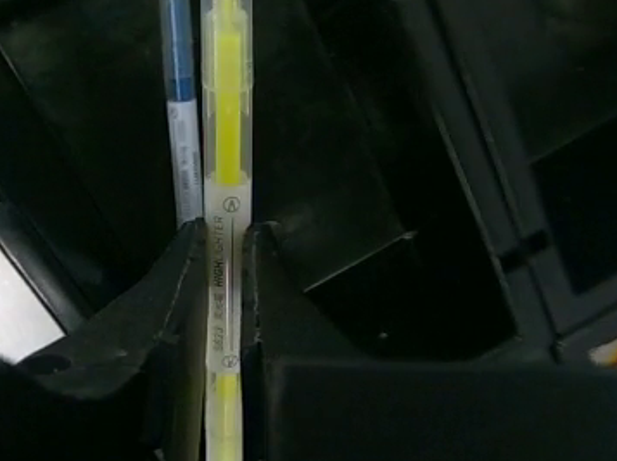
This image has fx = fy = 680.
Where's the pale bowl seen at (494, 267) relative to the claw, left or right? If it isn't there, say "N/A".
N/A
Where in the image do you see a yellow-green stick, and how far from the camera (in centimetres)? If it isn't there, say "N/A".
(225, 87), 13.7 cm
For alignment with the thin grey-blue pen seen at (182, 69), what lateral step should the arm take (centimetres)? If it isn't there, say "N/A".
Left: 1.9 cm.
